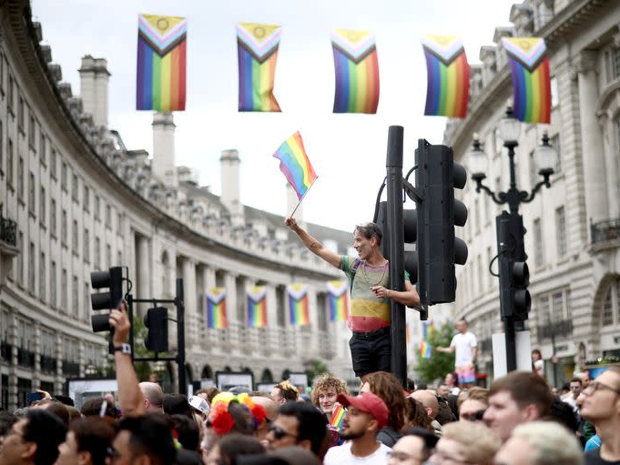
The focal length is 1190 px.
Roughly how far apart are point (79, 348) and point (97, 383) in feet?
118

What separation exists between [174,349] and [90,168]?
15.9 metres

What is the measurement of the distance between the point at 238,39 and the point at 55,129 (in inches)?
1354

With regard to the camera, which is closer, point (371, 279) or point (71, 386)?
point (371, 279)

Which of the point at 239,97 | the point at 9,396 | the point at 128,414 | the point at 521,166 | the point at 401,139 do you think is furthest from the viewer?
the point at 521,166

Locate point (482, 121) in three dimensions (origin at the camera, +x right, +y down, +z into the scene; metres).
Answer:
(9.16, -5.88, 62.76)

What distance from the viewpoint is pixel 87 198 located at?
207ft

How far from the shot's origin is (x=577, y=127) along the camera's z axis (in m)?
47.1

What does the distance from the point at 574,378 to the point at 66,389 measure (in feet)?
40.8

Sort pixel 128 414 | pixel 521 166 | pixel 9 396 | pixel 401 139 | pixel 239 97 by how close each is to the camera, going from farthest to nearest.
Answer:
pixel 521 166
pixel 9 396
pixel 239 97
pixel 401 139
pixel 128 414

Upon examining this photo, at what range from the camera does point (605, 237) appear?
43.6 metres

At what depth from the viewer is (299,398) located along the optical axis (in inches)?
546

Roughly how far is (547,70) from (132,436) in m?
22.2

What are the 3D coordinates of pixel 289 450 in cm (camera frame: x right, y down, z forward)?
(-11, 119, 646)

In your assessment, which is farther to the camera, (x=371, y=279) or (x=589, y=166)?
(x=589, y=166)

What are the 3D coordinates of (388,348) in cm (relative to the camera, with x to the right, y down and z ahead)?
(72, 108, 1096)

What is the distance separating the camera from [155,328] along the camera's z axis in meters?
23.4

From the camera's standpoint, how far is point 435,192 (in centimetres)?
1072

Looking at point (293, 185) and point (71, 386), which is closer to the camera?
point (293, 185)

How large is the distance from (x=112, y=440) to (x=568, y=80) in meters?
42.4

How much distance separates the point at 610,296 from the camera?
147ft

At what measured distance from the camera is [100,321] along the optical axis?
13.2 meters

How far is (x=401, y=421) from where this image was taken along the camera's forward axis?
9008 mm
